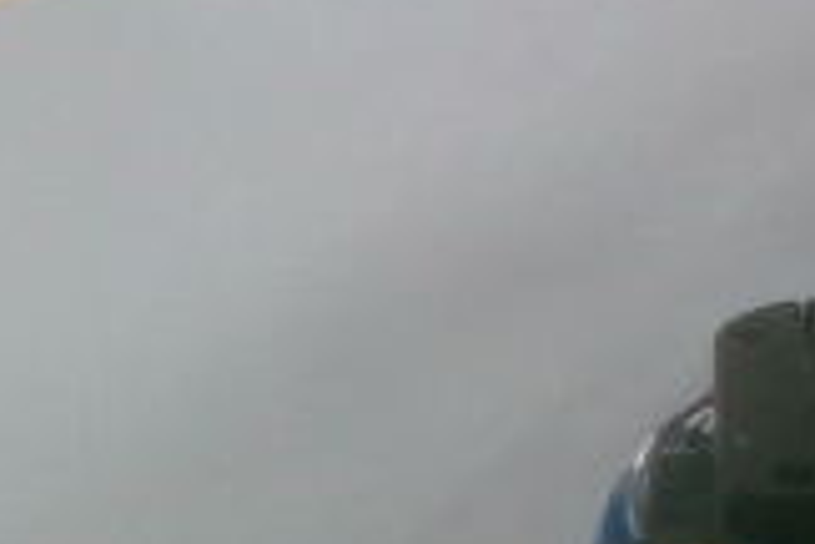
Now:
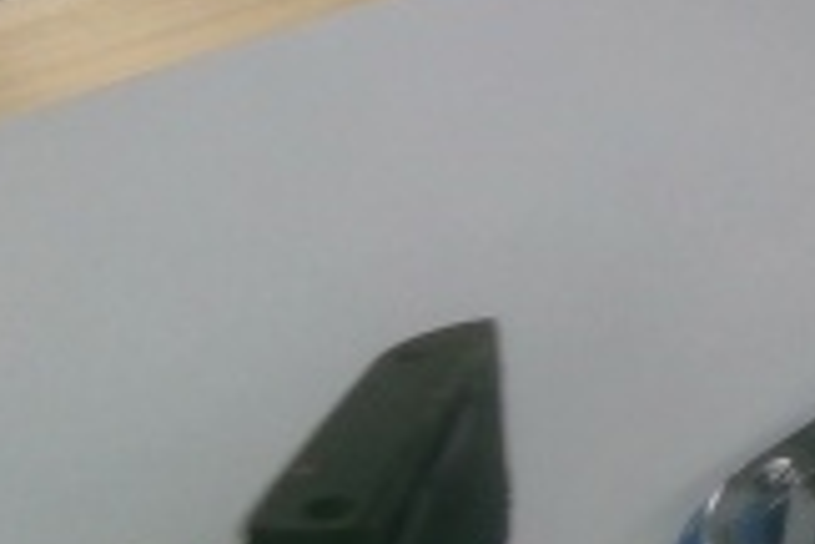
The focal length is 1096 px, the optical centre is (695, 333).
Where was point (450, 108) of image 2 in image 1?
[320, 24]
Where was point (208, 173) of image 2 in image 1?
[41, 128]
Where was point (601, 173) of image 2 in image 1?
[499, 83]
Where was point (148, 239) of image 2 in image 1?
out of view
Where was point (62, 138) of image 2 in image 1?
out of view
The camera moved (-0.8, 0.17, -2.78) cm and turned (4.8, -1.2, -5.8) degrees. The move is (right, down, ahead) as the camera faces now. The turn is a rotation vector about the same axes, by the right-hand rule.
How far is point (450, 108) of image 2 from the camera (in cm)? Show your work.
In image 1: (320, 24)
Lens distortion: small
Corrected for the turn = (320, 24) rotated by (-4.8, 1.2, 5.8) degrees = (381, 89)
Shift in x = 381 - 450 = -69 px
Pixels from centre = 381 - 695 = -314 px
Depth = (focal length * move right - pixels from centre * move ahead) / shift = (1096 * (-0.8) - (-314) * (-2.78)) / (-69) = (-876.8 - 872.92) / (-69) = -1749.72 / (-69) = 25.4 cm
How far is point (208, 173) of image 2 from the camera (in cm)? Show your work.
In image 1: (41, 128)
Lens distortion: small
Corrected for the turn = (41, 128) rotated by (-4.8, 1.2, 5.8) degrees = (99, 162)
Shift in x = 99 - 208 = -109 px
Pixels from centre = 99 - 695 = -596 px
Depth = (focal length * move right - pixels from centre * move ahead) / shift = (1096 * (-0.8) - (-596) * (-2.78)) / (-109) = (-876.8 - 1656.88) / (-109) = -2533.68 / (-109) = 23.2 cm
